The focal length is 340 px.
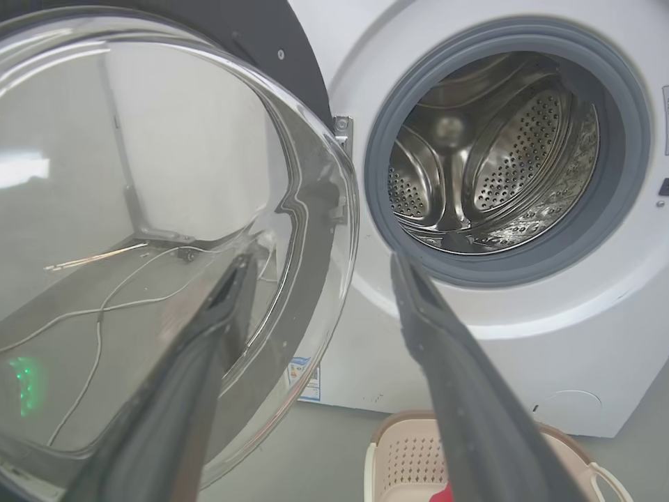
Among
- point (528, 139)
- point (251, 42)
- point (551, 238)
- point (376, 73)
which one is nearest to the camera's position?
point (251, 42)

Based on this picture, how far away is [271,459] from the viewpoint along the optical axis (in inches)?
23.58

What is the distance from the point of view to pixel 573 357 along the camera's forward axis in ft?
1.720

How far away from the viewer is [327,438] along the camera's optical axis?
24.79 inches

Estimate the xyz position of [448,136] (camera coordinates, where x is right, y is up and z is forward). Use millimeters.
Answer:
(259, 262, 776)

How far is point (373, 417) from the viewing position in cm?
65.6

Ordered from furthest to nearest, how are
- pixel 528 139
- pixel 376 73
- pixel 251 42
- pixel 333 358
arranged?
pixel 528 139, pixel 333 358, pixel 376 73, pixel 251 42

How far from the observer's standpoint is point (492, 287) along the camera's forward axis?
50.8cm

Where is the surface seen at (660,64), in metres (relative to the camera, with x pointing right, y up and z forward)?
(0.355, 0.202, 0.349)

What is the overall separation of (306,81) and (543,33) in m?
0.263

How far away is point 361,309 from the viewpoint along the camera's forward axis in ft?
1.757

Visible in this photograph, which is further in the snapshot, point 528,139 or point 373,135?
point 528,139

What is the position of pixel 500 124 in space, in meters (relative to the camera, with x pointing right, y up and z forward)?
(0.367, 0.280, 0.749)

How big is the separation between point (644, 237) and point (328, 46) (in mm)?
471

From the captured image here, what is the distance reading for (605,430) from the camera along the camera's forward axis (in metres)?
0.594

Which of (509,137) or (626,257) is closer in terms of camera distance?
(626,257)

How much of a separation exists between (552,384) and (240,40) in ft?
2.114

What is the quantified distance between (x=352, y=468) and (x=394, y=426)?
151mm

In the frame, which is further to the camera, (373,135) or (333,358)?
(333,358)

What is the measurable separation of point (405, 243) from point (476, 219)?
1.466 feet

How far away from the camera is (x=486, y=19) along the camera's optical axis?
14.02 inches

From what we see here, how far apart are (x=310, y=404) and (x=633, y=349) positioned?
0.554 metres

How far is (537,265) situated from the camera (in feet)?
1.590
